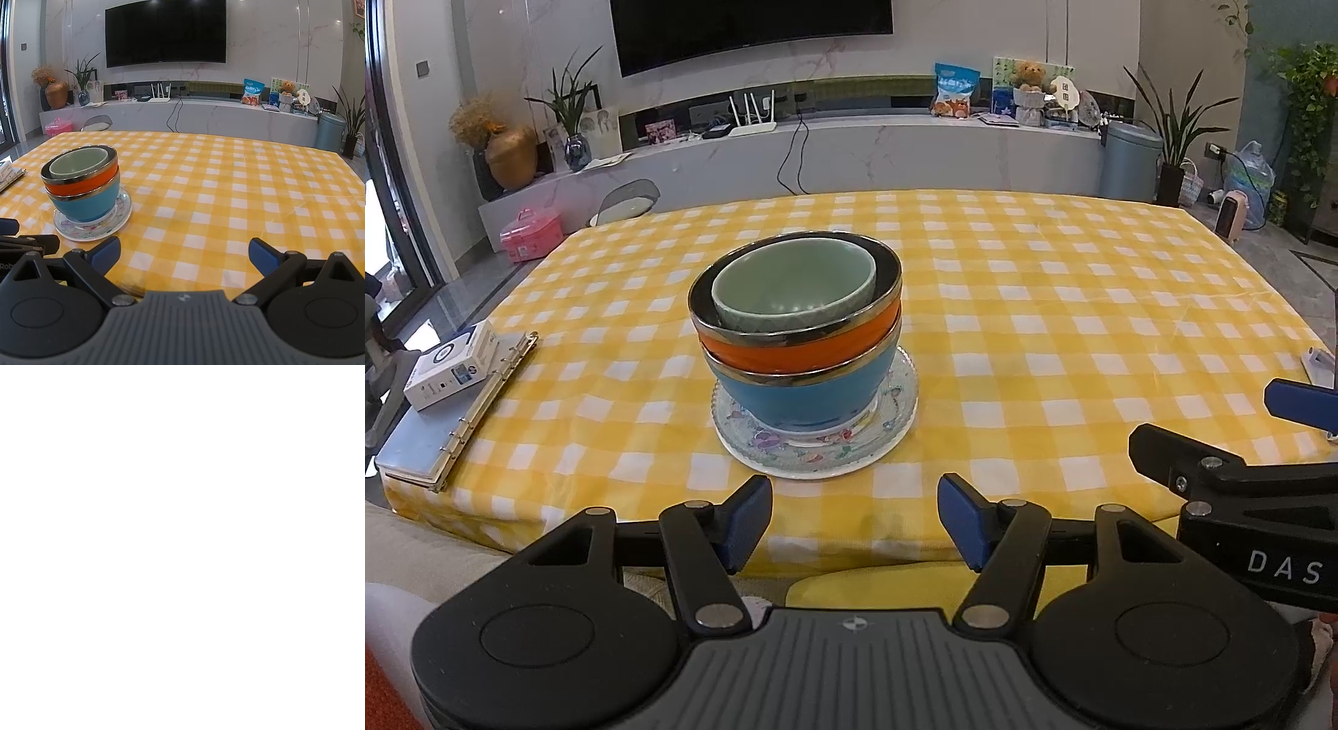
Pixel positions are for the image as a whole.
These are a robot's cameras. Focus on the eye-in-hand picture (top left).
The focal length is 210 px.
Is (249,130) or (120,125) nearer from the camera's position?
(249,130)

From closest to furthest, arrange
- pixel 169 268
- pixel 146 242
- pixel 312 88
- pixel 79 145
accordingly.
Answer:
1. pixel 169 268
2. pixel 146 242
3. pixel 79 145
4. pixel 312 88

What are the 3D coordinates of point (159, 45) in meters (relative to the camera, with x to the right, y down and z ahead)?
(-0.219, -1.258, 1.628)

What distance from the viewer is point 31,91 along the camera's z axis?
196.0 centimetres

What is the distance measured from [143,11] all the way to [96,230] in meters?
2.040

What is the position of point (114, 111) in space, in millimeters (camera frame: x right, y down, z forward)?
(-657, -693, 1888)

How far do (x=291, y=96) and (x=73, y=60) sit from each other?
2327 millimetres

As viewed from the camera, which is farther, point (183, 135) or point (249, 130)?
point (249, 130)

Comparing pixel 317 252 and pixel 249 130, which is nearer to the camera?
pixel 317 252

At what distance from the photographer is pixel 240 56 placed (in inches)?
63.19

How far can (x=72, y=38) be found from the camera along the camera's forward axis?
5.676ft

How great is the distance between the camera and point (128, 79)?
1.944m

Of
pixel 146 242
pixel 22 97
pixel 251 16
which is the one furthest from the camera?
pixel 22 97

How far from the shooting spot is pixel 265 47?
149.7 cm

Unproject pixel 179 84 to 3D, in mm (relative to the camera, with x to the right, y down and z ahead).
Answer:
(-28, -950, 1869)

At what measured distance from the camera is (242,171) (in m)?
0.480

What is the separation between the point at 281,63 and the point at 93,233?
2000mm

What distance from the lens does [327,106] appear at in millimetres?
1614

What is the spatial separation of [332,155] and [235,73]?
1437mm

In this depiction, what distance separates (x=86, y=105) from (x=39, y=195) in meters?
1.897

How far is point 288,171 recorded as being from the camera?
0.486m

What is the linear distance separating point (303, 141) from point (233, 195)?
1.622 m

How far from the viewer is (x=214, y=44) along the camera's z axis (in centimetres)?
152.8
